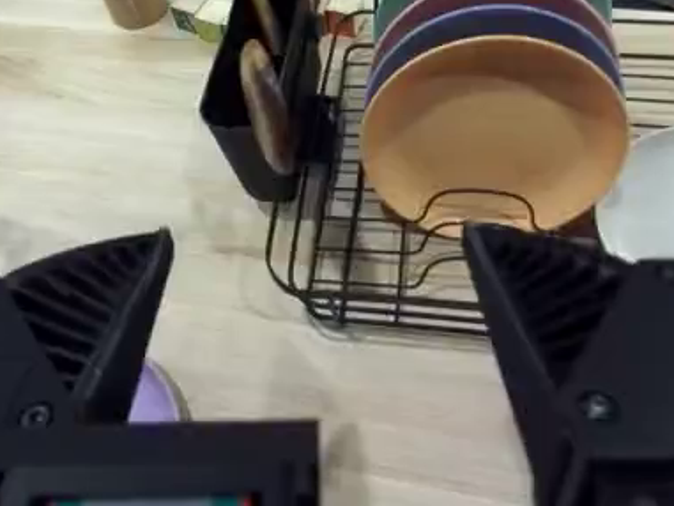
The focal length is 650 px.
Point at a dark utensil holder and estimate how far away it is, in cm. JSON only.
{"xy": [223, 78], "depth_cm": 46.7}
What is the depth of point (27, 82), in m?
0.650
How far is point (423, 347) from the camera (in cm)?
46.3
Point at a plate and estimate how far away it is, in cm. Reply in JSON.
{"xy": [499, 115], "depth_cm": 44.4}
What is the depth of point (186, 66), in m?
0.641
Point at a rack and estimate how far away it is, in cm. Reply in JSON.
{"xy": [374, 273], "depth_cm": 49.6}
